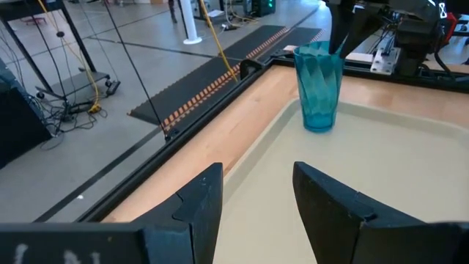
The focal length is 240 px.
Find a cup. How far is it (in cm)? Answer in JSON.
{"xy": [318, 65], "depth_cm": 39.0}
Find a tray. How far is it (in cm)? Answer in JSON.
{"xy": [394, 154], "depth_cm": 41.6}
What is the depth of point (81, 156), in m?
1.872
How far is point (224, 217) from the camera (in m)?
0.350
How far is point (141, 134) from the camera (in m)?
2.021
